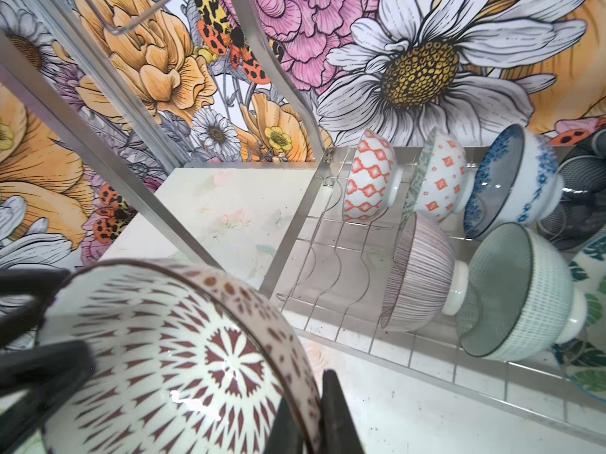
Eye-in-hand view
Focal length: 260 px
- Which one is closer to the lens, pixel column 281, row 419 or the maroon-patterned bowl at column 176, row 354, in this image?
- Pixel column 281, row 419
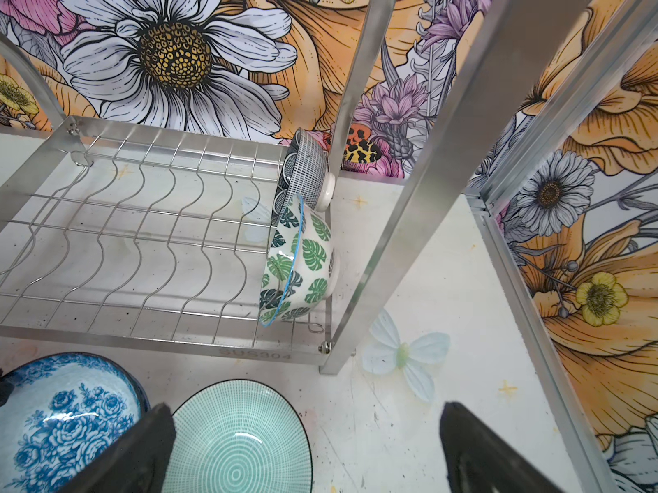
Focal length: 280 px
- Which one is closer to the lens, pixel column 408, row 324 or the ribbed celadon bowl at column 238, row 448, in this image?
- The ribbed celadon bowl at column 238, row 448
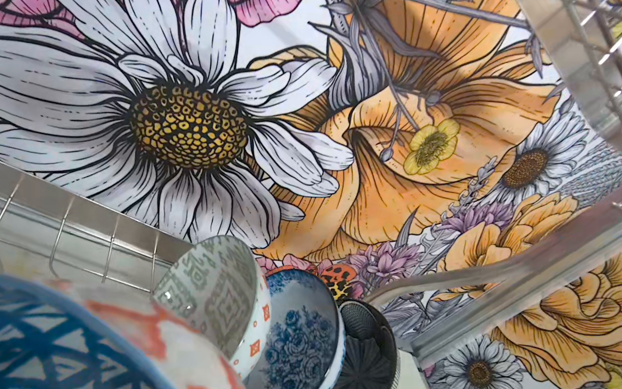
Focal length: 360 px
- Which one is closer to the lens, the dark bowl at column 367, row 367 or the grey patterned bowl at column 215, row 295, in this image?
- The grey patterned bowl
